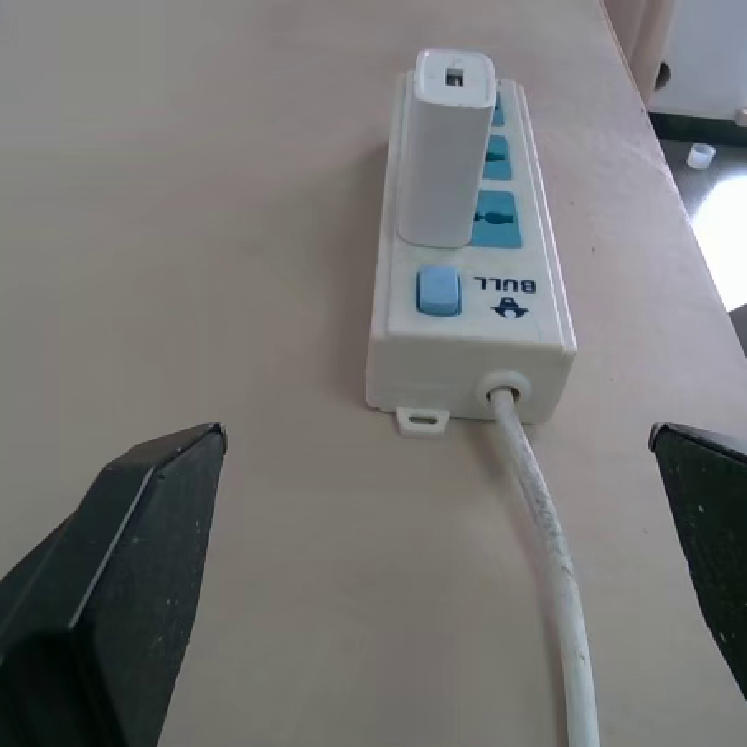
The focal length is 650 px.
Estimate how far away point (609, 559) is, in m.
0.168
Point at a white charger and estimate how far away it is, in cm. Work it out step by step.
Location: (442, 145)
Edges: (433, 246), (456, 51)
Size in pixels = √((456 − 433)² + (246 − 51)²) = 196 px
Real size ≈ 5.5 cm
Depth = focal length × real size / size in pixels = 650 × 5.5 / 196 = 18.2 cm
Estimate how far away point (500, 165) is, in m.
0.227
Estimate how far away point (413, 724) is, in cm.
14.2
